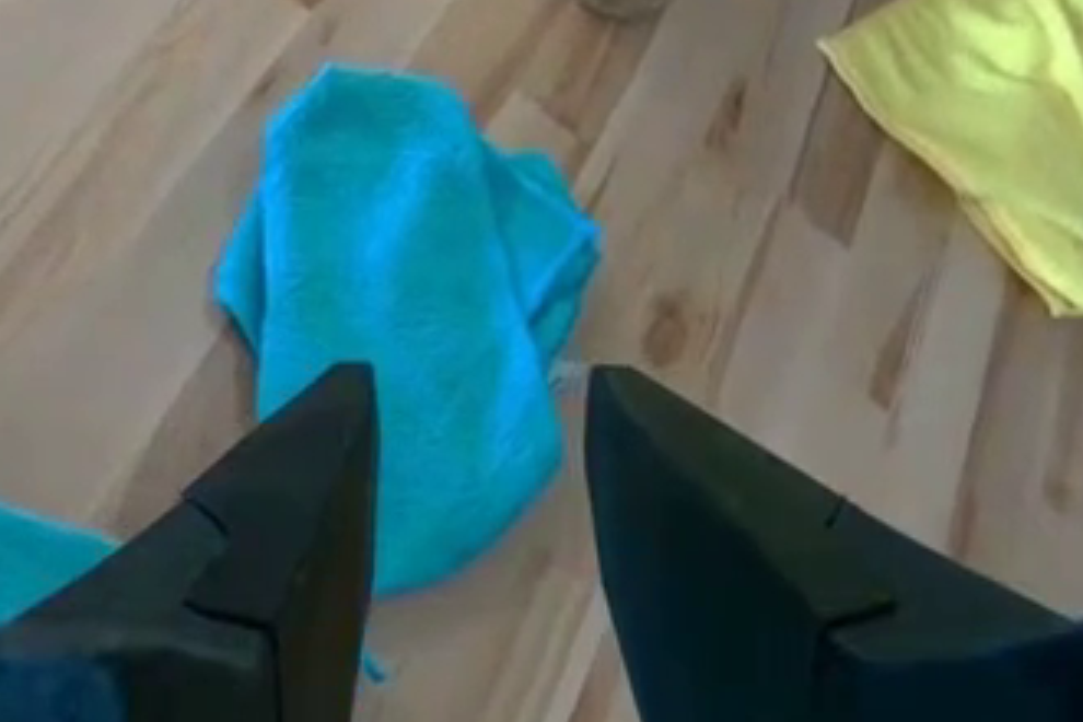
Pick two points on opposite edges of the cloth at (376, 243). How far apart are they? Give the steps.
Actual span ~ 16.6 cm
Endpoints: (285, 105), (540, 491)
Span in pixels = sqrt((540 - 285)**2 + (491 - 105)**2) = 463 px
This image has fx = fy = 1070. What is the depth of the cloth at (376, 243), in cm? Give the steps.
Depth = focal length * actual span / span in pixels = 1070 * 16.6 / 463 = 38.4 cm
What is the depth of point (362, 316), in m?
0.37
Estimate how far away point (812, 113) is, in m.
0.53
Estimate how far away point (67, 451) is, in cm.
34.2
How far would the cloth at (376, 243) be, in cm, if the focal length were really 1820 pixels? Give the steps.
Depth = focal length * actual span / span in pixels = 1820 * 16.6 / 463 = 65.3 cm
